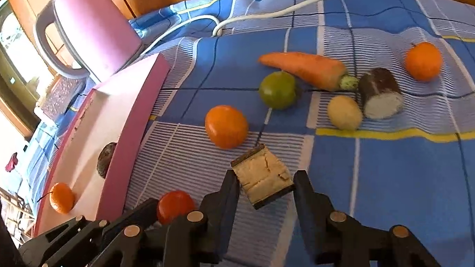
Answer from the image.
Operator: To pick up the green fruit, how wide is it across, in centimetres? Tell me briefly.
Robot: It measures about 3.4 centimeters.
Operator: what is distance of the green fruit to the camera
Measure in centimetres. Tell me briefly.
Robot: I'd say 17.8 centimeters.
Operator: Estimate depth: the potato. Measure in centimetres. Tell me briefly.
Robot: Estimated at 15.3 centimeters.
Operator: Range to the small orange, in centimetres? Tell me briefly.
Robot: The camera is 14.9 centimeters from the small orange.
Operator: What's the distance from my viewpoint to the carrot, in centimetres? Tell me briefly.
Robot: Around 19.1 centimeters.
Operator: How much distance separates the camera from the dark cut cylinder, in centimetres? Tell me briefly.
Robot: About 13.7 centimeters from the camera.
